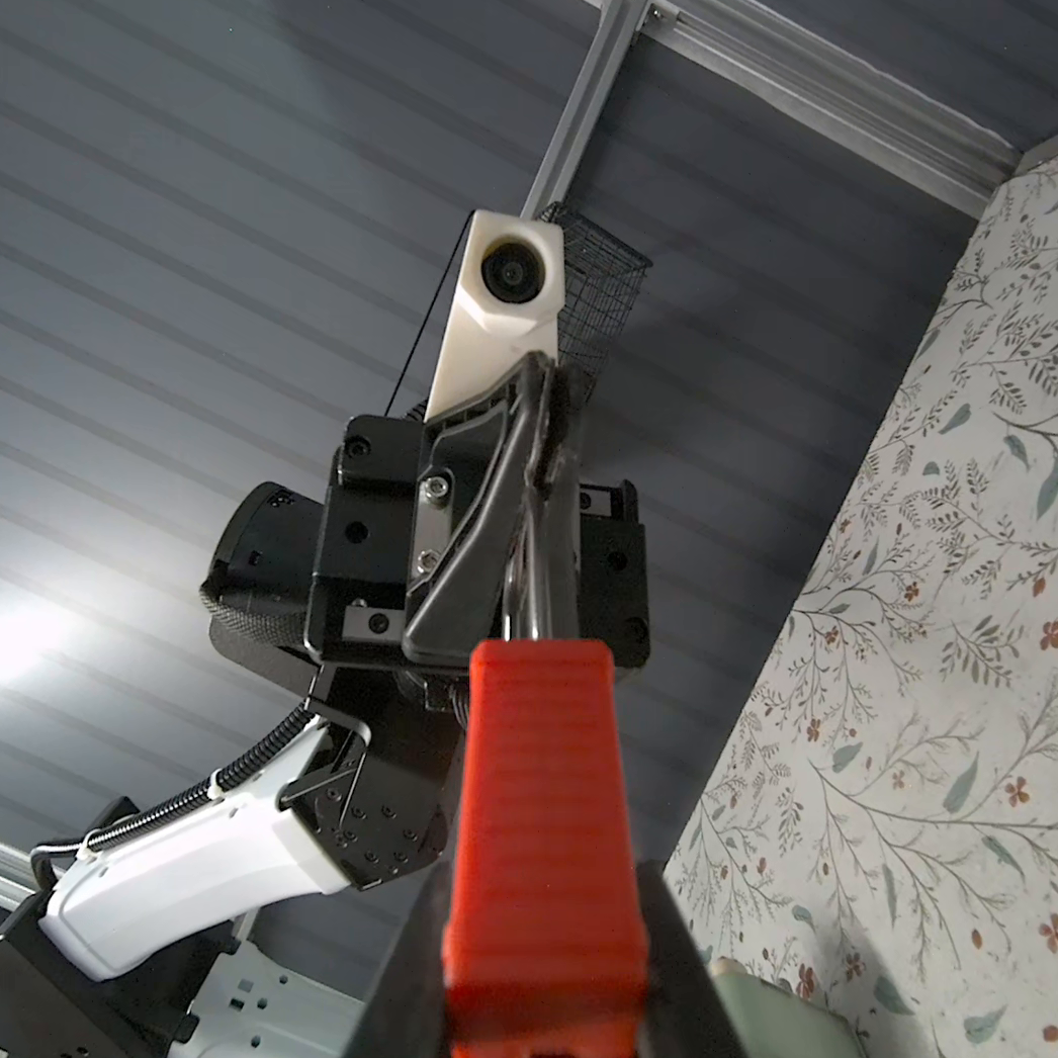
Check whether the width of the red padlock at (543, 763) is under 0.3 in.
No.
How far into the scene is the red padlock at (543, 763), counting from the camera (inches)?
3.3
